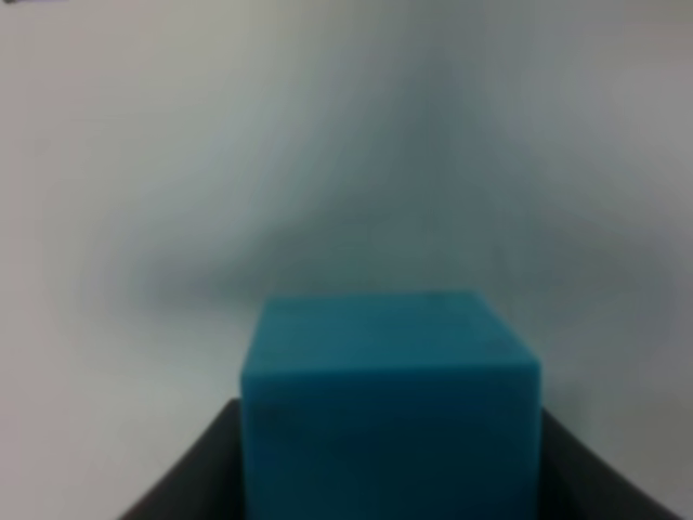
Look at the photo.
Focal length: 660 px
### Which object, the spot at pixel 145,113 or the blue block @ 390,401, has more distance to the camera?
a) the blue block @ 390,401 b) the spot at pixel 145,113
b)

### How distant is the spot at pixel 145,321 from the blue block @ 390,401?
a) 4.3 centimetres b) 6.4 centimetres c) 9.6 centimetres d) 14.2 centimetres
c)

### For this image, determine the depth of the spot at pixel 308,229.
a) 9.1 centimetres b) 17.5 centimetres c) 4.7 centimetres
b)

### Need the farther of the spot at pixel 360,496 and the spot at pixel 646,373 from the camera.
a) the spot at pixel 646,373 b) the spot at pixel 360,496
a)

